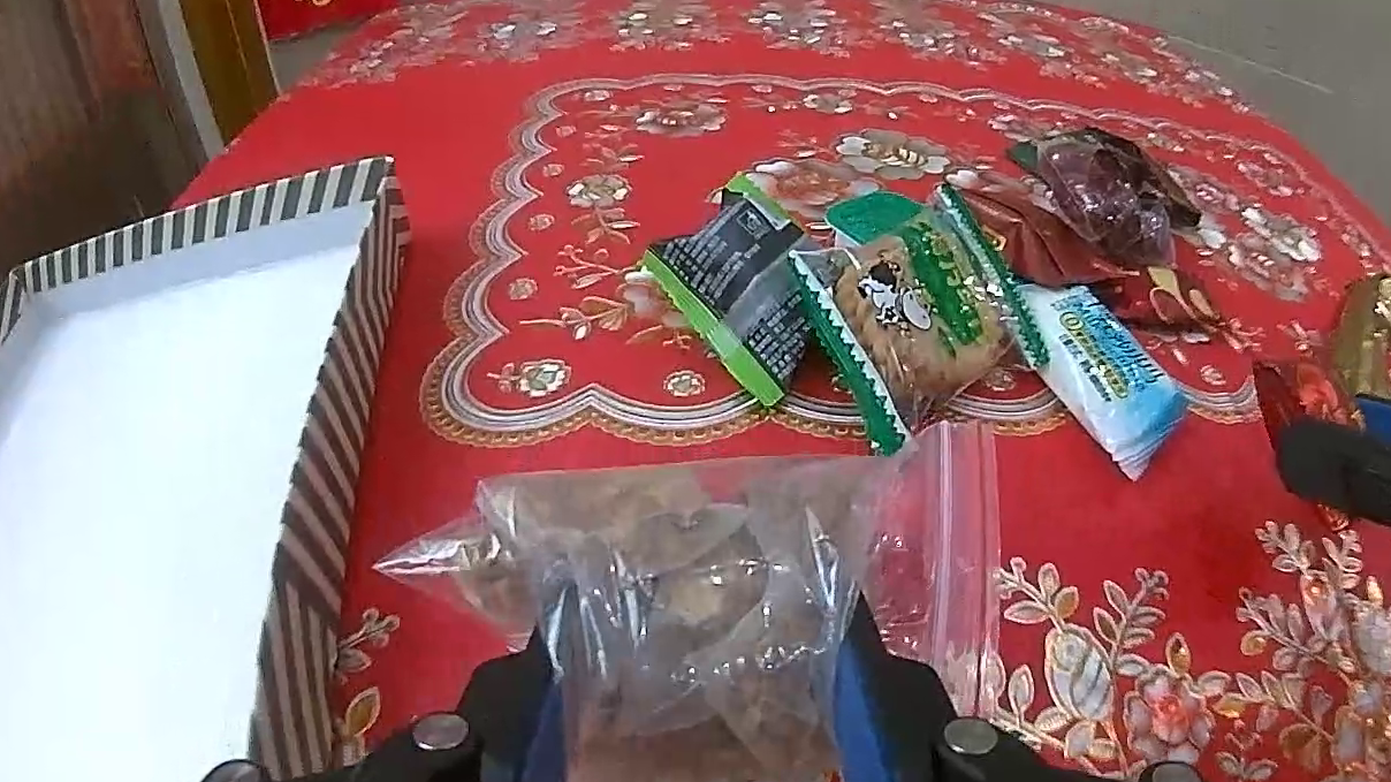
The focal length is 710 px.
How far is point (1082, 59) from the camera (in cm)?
46.8
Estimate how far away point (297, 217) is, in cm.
24.5
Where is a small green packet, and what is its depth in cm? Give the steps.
Location: (731, 285)
Edge pixels: (700, 336), (789, 260)
Span in the image = sqrt((789 - 700)^2 + (336 - 260)^2) = 117 px
Real span: about 3.5 cm
Distance from the camera = focal length * real span / span in the image = 710 * 3.5 / 117 = 21.2 cm
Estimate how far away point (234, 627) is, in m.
0.152
